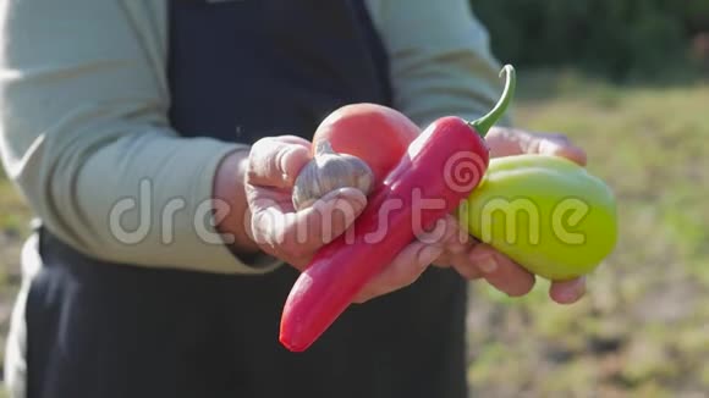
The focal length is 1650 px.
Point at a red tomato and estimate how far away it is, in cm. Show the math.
Position in the image: (368, 134)
Endpoints: (319, 126), (412, 141)
Apparent size = sqrt((412 - 319)^2 + (141 - 126)^2) = 94 px
Real size ≈ 5.5 cm
Depth = focal length * real size / apparent size = 1650 * 5.5 / 94 = 96.5 cm
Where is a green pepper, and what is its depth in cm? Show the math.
Position in the image: (543, 215)
Endpoints: (473, 192), (616, 238)
Apparent size = sqrt((616 - 473)^2 + (238 - 192)^2) = 150 px
Real size ≈ 9.2 cm
Depth = focal length * real size / apparent size = 1650 * 9.2 / 150 = 101.2 cm
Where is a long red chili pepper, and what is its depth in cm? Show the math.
Position in the image: (390, 221)
Endpoints: (280, 341), (512, 70)
Apparent size = sqrt((512 - 280)^2 + (341 - 70)^2) = 357 px
Real size ≈ 20.2 cm
Depth = focal length * real size / apparent size = 1650 * 20.2 / 357 = 93.4 cm
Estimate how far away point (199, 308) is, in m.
1.125
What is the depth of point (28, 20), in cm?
105.7
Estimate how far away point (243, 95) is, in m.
1.102
